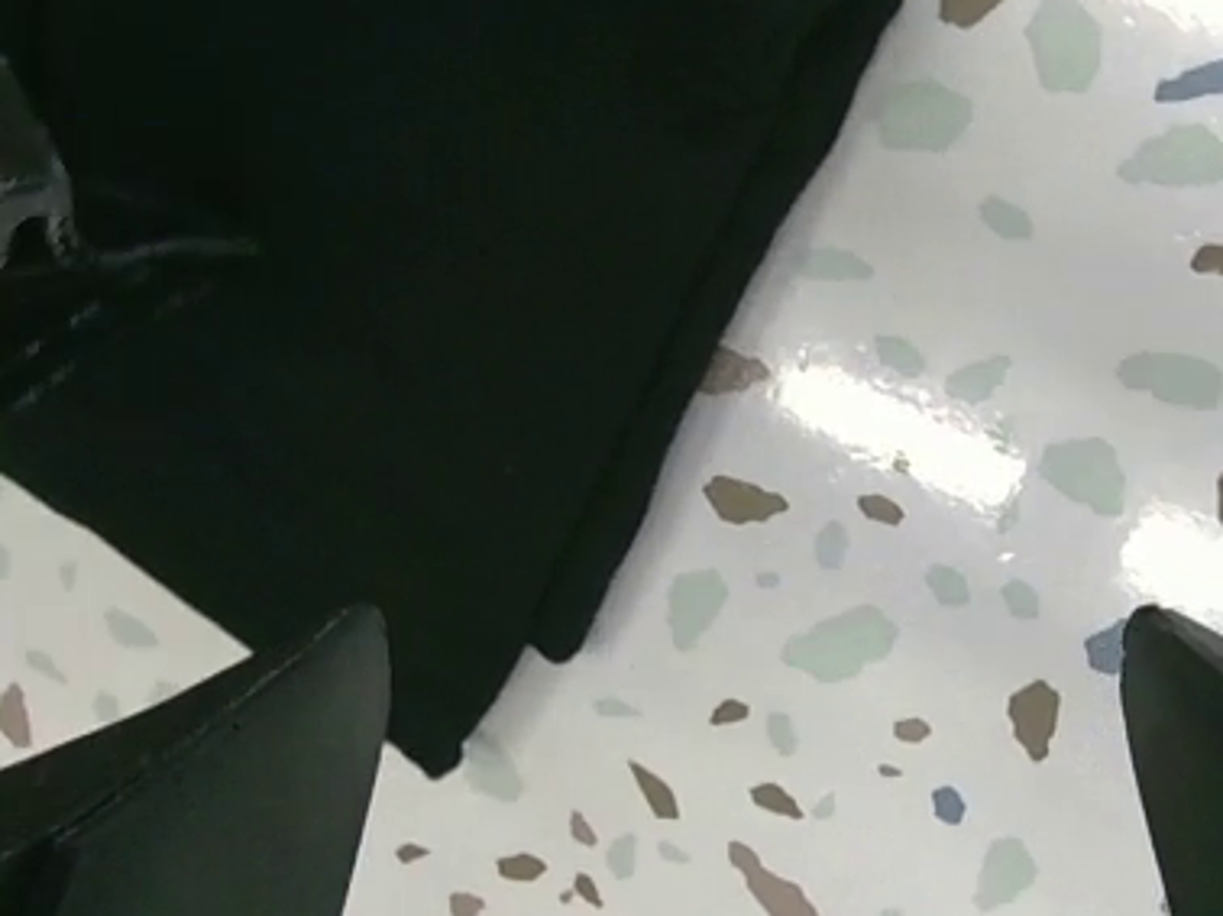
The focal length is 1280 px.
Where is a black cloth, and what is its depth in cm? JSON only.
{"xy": [490, 27], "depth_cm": 27.1}
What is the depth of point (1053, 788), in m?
0.29
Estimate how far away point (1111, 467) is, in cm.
26.8
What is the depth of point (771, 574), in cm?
29.4
